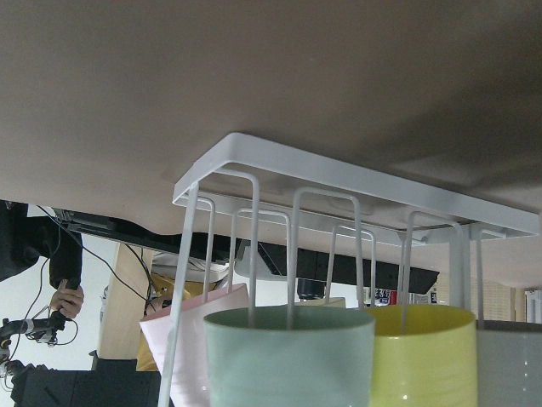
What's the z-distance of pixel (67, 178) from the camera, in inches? 12.3 in
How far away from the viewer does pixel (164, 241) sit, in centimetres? 57.2 cm
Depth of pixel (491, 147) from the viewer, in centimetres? 16.9 cm
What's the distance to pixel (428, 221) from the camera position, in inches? 13.0 in
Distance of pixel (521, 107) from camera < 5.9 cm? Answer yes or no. No
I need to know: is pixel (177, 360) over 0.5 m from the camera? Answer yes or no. No
